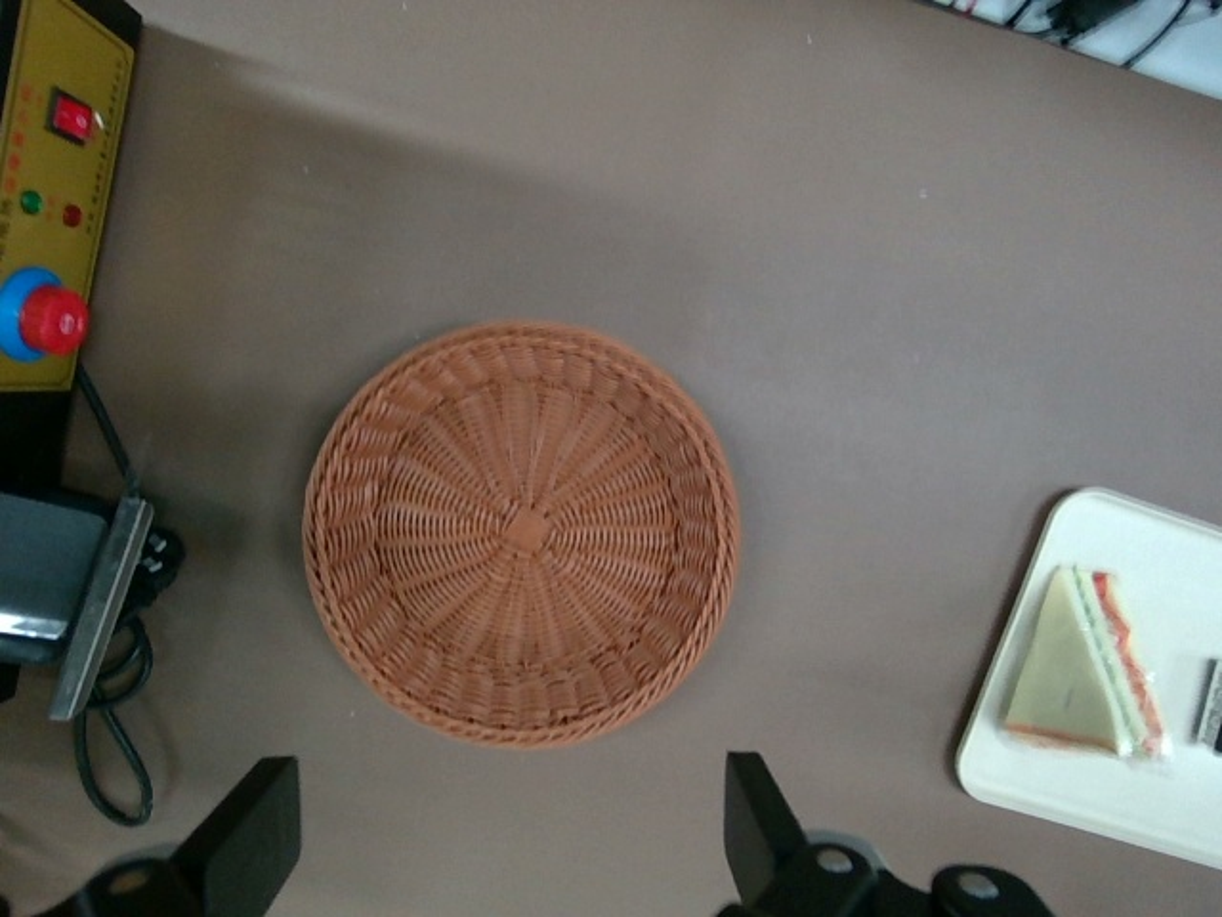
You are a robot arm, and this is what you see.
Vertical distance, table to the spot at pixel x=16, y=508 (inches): 2.9
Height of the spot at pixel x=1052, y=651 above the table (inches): 1.0
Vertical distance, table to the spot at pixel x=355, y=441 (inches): 1.6
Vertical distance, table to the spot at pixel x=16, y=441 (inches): 1.9
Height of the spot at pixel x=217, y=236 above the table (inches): 0.0
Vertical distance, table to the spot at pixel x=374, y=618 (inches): 1.3
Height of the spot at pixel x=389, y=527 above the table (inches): 0.7
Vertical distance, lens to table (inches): 21.8
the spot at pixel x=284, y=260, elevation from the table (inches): 0.0
